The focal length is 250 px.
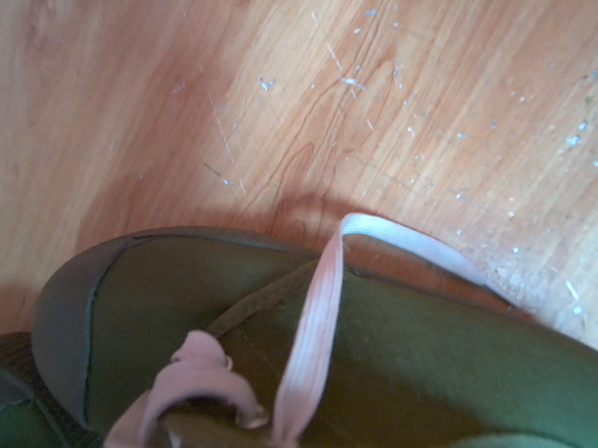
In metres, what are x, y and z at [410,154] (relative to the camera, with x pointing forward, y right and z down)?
(0.117, 0.053, -0.031)

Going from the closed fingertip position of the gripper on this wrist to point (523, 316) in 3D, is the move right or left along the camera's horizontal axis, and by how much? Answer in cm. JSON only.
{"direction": "right", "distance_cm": 10.1}

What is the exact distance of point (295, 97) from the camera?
0.12 metres

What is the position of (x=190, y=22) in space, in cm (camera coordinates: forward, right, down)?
(13.2, -5.7, -10.0)

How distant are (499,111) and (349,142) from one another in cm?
6.7

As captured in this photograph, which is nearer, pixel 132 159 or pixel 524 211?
pixel 524 211

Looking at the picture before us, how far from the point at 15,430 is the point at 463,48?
26.8 cm

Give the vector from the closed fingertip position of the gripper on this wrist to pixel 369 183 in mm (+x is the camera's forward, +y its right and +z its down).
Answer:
(25, 31, -67)

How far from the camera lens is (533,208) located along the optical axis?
109 mm

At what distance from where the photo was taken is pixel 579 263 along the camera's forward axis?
10.8 cm

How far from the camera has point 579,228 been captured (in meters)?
0.11

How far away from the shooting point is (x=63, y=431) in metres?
0.13

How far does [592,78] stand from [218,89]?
6.72 inches

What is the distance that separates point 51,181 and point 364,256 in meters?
0.19

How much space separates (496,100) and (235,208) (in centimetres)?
13.4

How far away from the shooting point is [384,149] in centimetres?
11.9

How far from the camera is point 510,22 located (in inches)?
4.11

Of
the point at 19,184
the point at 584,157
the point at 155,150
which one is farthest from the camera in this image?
the point at 19,184

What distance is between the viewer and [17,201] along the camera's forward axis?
0.539ft

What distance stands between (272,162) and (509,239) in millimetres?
118

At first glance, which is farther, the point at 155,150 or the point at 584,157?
the point at 155,150

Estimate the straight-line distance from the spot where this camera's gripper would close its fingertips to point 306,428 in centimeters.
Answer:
3.0

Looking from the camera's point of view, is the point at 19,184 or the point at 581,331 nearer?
the point at 581,331

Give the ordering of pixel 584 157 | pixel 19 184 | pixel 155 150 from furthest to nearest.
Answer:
pixel 19 184 > pixel 155 150 > pixel 584 157

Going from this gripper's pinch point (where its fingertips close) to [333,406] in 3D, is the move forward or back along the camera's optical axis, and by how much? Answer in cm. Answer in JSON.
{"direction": "back", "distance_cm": 3.0}

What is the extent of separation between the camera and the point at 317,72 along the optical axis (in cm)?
12.2

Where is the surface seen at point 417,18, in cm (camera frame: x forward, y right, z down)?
(11.1, 5.5, -8.9)
